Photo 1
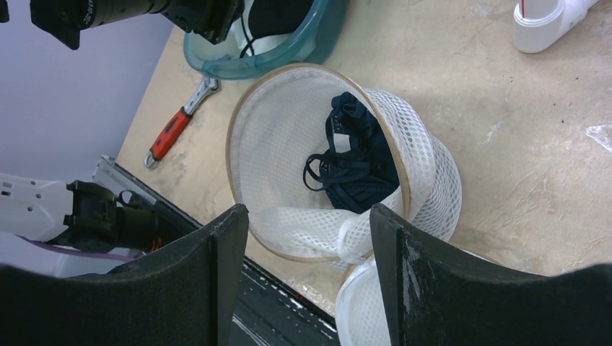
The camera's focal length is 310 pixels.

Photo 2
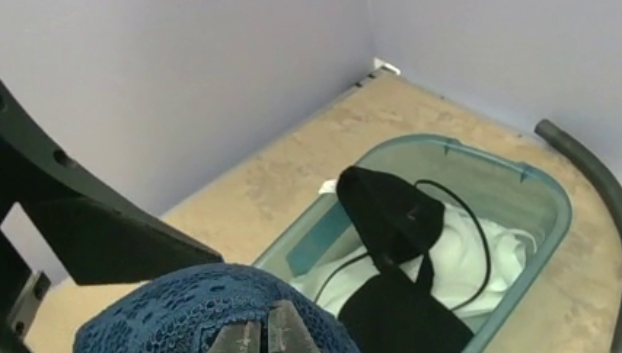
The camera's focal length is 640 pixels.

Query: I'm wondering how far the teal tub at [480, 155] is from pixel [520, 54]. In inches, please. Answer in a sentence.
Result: Taking depth into account, pixel [520, 54] and the teal tub at [480, 155] are 7.2 inches apart.
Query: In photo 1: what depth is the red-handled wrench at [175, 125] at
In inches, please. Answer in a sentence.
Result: The camera's distance to the red-handled wrench at [175, 125] comes out to 21.7 inches.
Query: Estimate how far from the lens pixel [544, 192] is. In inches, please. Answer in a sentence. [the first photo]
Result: Measured from the camera, pixel [544, 192] is 10.1 inches away.
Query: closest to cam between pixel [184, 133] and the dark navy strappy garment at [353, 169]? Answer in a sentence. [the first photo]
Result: Comparing pixel [184, 133] with the dark navy strappy garment at [353, 169], the nearer to the camera is the dark navy strappy garment at [353, 169].
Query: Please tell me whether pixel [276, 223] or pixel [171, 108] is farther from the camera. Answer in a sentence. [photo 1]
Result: Comparing how far pixel [276, 223] and pixel [171, 108] are from the camera, the farther is pixel [171, 108].
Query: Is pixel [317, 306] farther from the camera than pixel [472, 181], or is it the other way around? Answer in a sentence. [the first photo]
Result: Comparing pixel [317, 306] with pixel [472, 181], the object at greater depth is pixel [317, 306].
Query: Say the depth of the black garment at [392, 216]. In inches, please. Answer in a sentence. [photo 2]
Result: The camera depth at the black garment at [392, 216] is 27.8 inches.
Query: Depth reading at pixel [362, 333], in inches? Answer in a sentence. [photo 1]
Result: In camera coordinates, pixel [362, 333] has a depth of 11.0 inches.
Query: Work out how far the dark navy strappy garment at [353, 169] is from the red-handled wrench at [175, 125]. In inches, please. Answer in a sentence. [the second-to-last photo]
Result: Taking depth into account, the dark navy strappy garment at [353, 169] and the red-handled wrench at [175, 125] are 14.8 inches apart.
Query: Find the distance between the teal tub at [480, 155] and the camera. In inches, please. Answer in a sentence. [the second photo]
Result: The teal tub at [480, 155] appears at a camera distance of 29.9 inches.
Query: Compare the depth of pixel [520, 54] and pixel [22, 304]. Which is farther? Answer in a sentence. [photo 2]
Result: Of pixel [520, 54] and pixel [22, 304], the camera is farther from pixel [520, 54].
